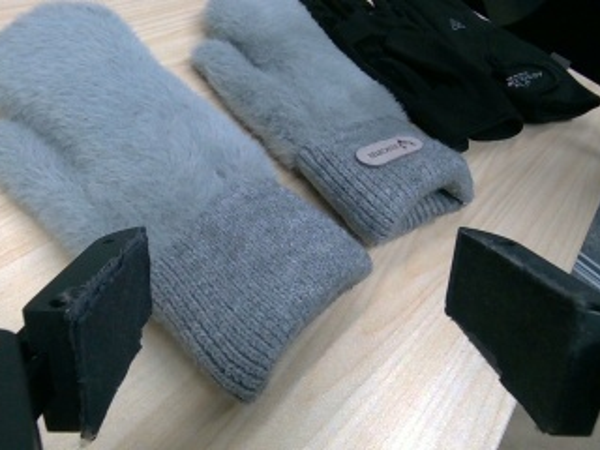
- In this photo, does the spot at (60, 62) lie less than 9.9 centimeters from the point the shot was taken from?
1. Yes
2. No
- 2
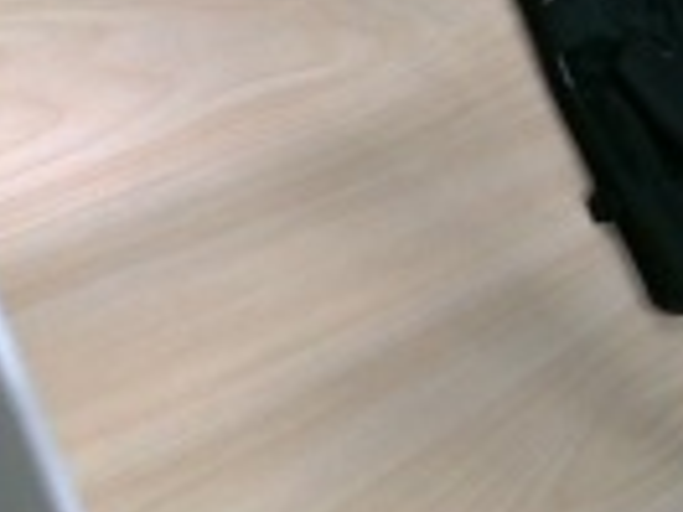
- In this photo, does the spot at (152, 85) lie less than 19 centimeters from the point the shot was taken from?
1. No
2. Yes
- 1
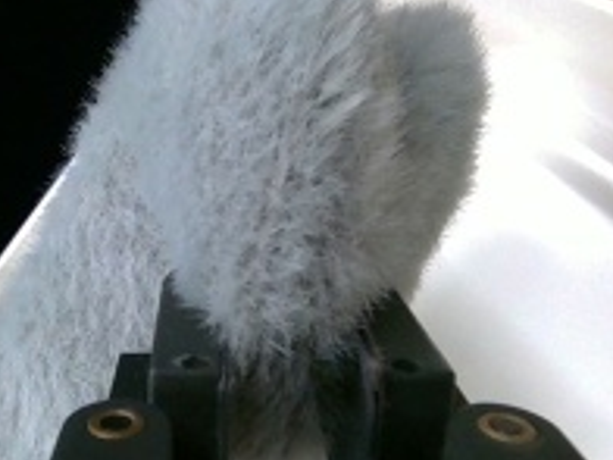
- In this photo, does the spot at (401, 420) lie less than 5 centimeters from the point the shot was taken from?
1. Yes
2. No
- 2
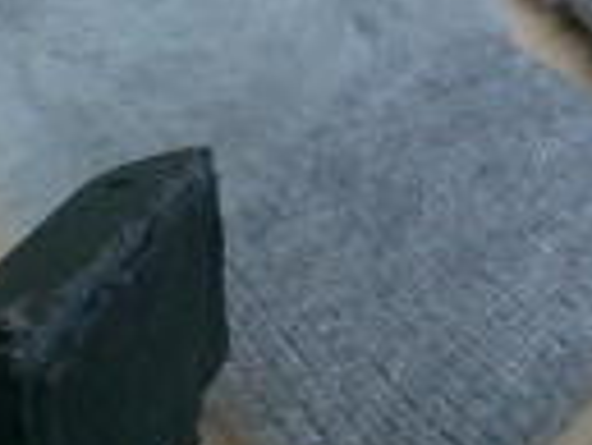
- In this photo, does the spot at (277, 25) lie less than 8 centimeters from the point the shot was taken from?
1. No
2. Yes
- 1
